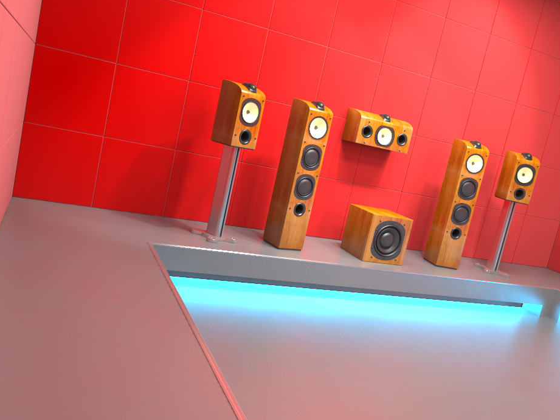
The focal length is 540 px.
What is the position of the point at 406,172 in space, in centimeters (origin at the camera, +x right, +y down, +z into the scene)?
(110, -33, 467)

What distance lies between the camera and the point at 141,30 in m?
3.63

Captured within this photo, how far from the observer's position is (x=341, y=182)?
4.45 meters

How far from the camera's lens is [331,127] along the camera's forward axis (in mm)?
4305

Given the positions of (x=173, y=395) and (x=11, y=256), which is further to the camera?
(x=11, y=256)

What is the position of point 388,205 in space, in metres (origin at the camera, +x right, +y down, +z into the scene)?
(0.94, -0.04, 4.67)

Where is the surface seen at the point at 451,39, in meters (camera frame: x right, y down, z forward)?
(1.45, -1.44, 4.53)

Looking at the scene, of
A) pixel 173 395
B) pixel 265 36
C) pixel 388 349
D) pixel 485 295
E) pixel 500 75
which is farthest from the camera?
pixel 500 75

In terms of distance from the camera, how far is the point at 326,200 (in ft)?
14.6

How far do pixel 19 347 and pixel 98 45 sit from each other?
2.44 m

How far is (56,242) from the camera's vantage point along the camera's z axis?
2809 millimetres

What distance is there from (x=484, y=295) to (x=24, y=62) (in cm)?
357

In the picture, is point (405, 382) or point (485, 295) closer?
point (405, 382)

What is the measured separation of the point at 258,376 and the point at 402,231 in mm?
2025

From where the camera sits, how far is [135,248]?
3.00 metres

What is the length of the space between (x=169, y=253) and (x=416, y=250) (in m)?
2.53

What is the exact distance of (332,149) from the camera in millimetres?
4354

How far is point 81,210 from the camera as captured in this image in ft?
11.9

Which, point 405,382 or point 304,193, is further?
point 304,193

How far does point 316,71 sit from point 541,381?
261 centimetres

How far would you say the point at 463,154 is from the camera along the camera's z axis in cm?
425

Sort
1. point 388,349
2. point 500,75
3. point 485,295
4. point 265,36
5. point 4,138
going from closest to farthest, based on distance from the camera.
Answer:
point 4,138
point 388,349
point 265,36
point 485,295
point 500,75

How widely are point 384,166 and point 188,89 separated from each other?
1.78 m
